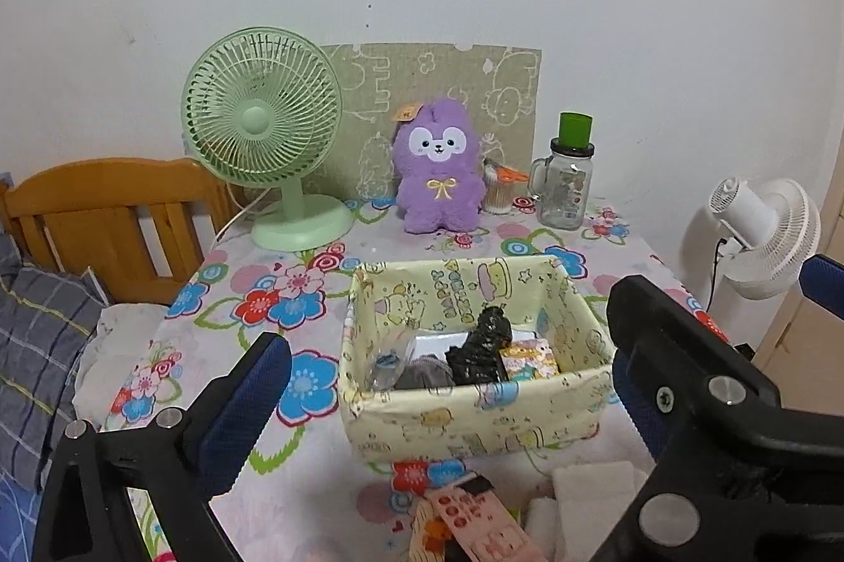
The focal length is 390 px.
Question: In the wrist camera image, does the pale yellow cartoon-print box seen at column 433, row 295 need to be moved right or left to be at the green lid seen at column 573, row 130? Return JSON.
Answer: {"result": "right"}

Question: With respect to the camera, is the purple plush seen at column 437, row 147 moved farther or closer when it's brought to the green fan seen at column 261, row 99? Return JSON.
Answer: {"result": "closer"}

Question: Pretend the robot grabs the green lid seen at column 573, row 130 and brings it to the purple plush seen at column 437, row 147. Does the gripper carry it left or right in the frame? Return JSON.
Answer: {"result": "left"}

Question: For the green fan seen at column 261, row 99 to end up at the green lid seen at column 573, row 130, does it shift right or left? Return JSON.
Answer: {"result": "right"}

Question: Down or up in the picture: which way must the green lid seen at column 573, row 130 go to end up at the pale yellow cartoon-print box seen at column 433, row 295? Return JSON.
Answer: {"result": "down"}

Question: The green fan seen at column 261, row 99 is the goal: which vertical direction on screen gets the pale yellow cartoon-print box seen at column 433, row 295 there? Return JSON.
Answer: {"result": "up"}

